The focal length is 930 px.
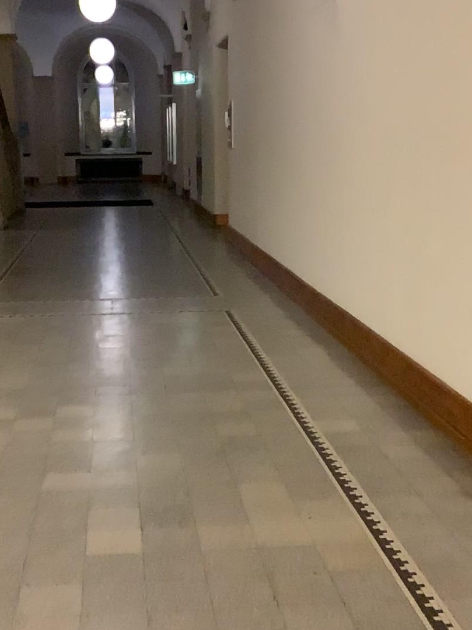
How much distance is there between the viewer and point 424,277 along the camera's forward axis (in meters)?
4.81

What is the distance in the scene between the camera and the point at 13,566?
305 centimetres

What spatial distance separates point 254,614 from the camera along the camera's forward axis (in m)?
2.78

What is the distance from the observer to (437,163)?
4.58 metres

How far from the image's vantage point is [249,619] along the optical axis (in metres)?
2.75

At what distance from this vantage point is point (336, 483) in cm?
381

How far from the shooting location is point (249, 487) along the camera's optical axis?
3.77 m

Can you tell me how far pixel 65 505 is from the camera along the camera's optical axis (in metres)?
3.56

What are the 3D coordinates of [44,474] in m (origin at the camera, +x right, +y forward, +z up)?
(-0.81, 3.87, -0.67)

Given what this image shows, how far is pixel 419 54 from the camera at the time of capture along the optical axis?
15.8 ft

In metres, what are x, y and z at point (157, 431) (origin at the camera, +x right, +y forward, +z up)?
(-0.38, 4.45, -0.55)

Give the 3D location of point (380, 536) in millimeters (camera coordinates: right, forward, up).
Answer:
(507, 3314, -777)
